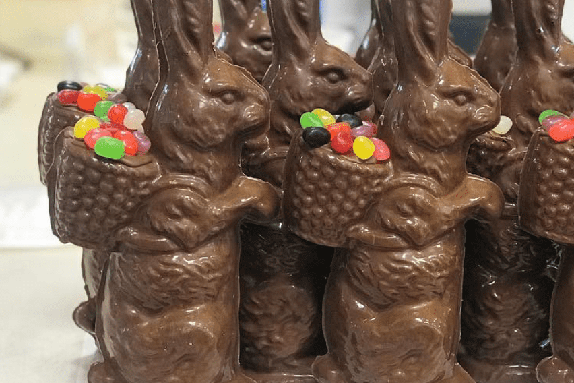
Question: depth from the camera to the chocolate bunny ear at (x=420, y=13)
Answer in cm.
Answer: About 86.2 centimetres

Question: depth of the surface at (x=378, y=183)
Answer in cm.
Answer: About 87.8 centimetres

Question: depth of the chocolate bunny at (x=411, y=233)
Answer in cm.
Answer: About 87.8 centimetres

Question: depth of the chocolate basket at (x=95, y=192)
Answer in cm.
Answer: About 85.9 centimetres

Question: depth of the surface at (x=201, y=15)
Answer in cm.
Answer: About 85.4 centimetres

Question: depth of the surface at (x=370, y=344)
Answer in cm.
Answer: About 89.6 centimetres

